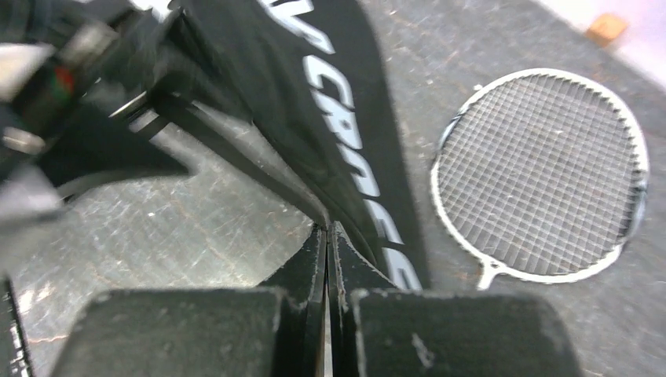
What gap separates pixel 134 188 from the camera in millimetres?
390

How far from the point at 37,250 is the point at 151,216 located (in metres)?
0.133

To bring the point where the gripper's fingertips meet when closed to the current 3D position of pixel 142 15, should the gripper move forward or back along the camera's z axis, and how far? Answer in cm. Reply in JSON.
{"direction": "forward", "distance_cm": 2.2}

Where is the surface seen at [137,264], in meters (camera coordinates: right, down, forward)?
(-0.204, 0.079, 0.356)

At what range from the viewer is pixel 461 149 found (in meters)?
0.363

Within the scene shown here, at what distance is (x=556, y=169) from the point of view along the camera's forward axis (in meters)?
0.348

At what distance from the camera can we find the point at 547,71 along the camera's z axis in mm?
385

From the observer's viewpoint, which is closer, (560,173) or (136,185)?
(560,173)

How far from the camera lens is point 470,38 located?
1.378 ft

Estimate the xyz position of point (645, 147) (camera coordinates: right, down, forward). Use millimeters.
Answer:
(323, -44, 345)

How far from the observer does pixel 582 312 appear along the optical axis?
0.973 feet

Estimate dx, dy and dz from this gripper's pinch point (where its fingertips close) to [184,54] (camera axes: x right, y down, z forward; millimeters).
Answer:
(-82, -94, 43)

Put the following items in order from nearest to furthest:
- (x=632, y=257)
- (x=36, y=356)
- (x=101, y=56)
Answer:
1. (x=101, y=56)
2. (x=632, y=257)
3. (x=36, y=356)

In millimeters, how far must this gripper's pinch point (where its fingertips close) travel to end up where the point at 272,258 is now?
209

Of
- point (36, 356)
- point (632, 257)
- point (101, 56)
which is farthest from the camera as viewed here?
point (36, 356)

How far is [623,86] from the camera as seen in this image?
1.229 ft

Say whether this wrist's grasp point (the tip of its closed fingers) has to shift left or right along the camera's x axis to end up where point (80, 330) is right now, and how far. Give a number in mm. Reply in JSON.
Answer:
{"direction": "left", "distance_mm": 22}

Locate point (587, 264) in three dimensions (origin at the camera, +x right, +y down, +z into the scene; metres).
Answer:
(0.236, 0.069, 0.309)

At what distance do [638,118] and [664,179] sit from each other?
0.234 feet

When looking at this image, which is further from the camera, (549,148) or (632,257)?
(549,148)

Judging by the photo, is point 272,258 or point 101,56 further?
point 272,258

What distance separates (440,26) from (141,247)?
1.453 ft

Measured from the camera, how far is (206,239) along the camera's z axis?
0.358 metres

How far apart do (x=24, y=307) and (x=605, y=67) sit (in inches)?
27.02

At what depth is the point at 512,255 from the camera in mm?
319

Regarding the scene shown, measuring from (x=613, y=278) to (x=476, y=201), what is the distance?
0.134 m

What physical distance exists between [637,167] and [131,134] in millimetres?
447
